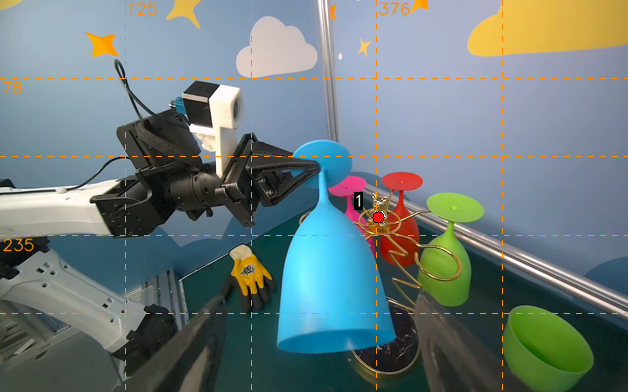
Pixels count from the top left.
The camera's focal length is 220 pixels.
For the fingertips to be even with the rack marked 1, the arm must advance 22.2 centimeters.
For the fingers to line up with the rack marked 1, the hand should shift 10.3 centimeters to the right.
